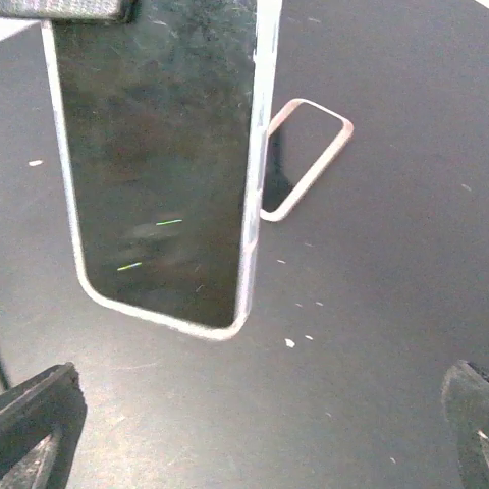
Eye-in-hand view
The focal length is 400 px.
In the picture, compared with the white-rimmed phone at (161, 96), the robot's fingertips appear lower.
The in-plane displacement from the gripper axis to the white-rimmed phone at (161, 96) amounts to 0.033 m to the left and 0.059 m up.
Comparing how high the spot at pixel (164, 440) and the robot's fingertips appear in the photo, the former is lower.
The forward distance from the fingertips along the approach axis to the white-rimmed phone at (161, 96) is 0.065 m.
